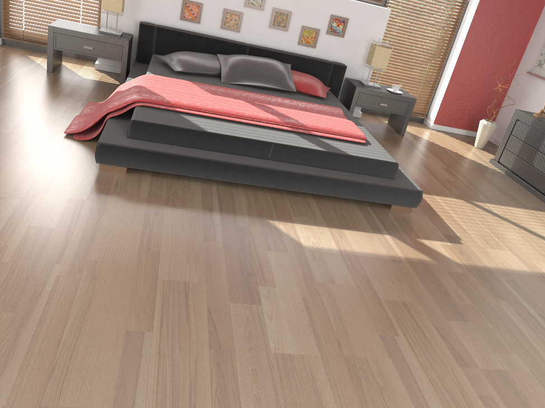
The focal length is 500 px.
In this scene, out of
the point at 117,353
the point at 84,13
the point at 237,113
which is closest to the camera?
the point at 117,353

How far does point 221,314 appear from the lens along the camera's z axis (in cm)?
210

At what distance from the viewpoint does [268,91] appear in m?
4.54

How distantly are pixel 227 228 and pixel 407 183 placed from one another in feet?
4.81

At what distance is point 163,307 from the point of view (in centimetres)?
206

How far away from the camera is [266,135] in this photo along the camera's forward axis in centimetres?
339

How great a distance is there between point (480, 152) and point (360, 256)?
11.3 feet

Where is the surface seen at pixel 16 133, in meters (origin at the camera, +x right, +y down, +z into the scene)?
(-1.68, -0.46, 3.27)

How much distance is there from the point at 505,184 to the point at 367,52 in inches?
79.5

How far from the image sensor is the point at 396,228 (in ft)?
10.7

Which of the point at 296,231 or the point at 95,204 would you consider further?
the point at 296,231

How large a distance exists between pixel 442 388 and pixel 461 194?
2.48m

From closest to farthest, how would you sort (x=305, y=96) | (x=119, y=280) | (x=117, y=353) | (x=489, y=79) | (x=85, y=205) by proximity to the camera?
(x=117, y=353) < (x=119, y=280) < (x=85, y=205) < (x=305, y=96) < (x=489, y=79)

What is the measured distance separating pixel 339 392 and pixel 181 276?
2.86 feet

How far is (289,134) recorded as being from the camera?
139 inches

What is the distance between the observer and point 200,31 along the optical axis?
16.6ft

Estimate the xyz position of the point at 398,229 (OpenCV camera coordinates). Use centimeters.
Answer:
(83, 17, 325)

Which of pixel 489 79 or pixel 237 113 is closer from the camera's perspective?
pixel 237 113

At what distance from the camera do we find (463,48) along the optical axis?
5.66m

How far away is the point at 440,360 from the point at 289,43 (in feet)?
13.0

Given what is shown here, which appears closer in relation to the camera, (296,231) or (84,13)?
(296,231)

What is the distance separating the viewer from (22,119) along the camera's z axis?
3.50 metres

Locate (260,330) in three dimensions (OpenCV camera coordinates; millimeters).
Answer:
(-50, 525, 2069)
